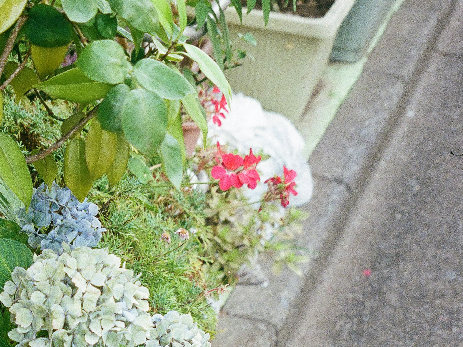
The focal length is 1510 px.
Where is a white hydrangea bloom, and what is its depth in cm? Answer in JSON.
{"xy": [78, 312], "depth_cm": 136.6}
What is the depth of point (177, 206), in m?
1.996
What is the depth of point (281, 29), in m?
2.561
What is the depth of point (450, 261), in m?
2.598
